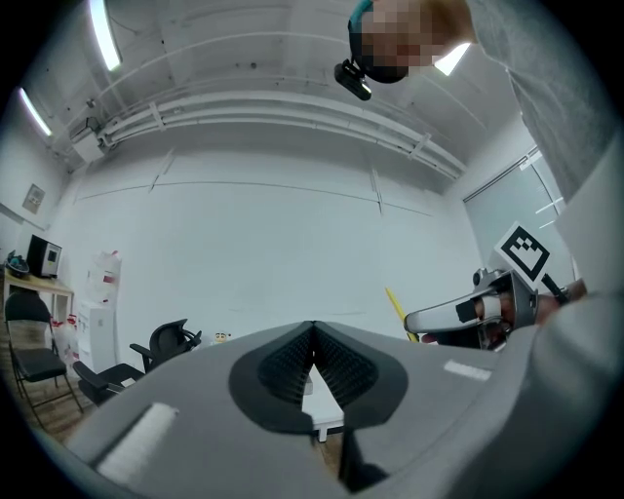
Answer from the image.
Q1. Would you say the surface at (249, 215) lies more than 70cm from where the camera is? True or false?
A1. true

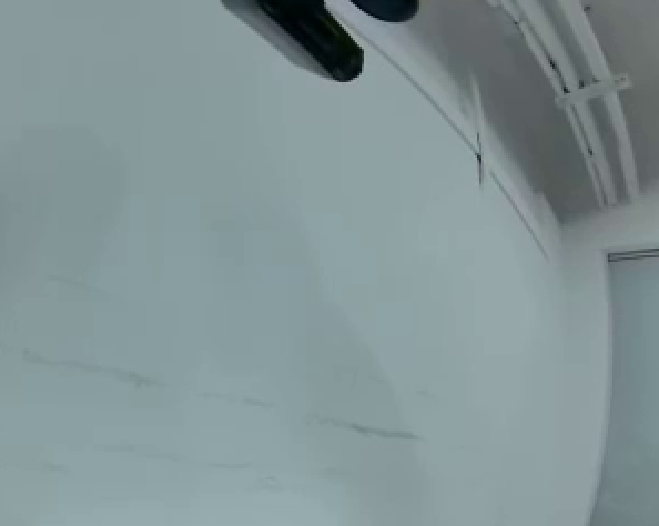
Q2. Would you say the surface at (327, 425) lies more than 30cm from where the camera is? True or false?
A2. true

